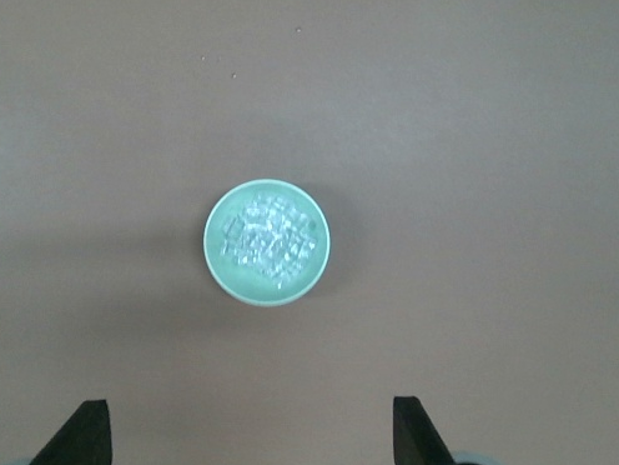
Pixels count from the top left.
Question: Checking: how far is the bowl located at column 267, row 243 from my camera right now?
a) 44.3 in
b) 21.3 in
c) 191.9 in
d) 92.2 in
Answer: b

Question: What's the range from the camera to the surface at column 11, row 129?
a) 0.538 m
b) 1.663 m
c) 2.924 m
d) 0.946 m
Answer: a

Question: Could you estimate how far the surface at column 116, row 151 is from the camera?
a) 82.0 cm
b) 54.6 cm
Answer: b

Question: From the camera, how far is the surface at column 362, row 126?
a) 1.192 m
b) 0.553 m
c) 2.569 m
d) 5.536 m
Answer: b

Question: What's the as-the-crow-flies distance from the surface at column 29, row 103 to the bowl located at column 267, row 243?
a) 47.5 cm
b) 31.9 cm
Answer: b

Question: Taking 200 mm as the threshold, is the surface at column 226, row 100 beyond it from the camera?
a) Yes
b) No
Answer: a

